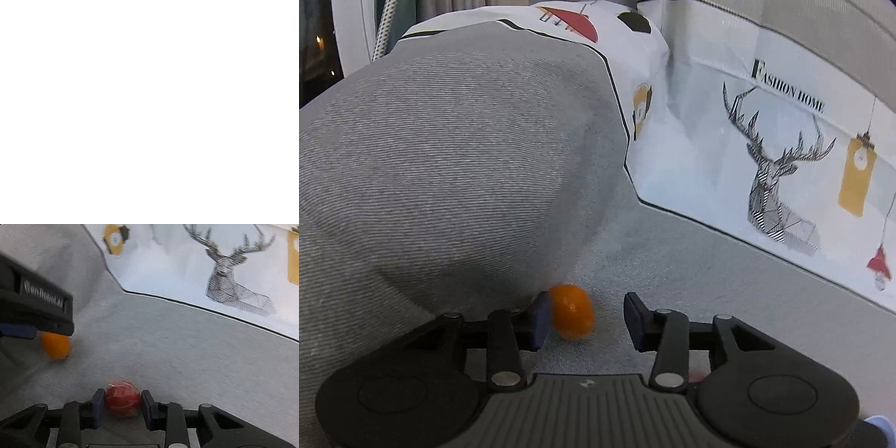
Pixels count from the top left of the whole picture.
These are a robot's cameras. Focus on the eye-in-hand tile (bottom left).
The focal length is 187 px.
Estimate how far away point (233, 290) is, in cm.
25.9
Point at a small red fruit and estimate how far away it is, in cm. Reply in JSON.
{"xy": [122, 398], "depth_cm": 13.1}
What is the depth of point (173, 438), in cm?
6.4
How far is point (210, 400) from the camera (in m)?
0.16
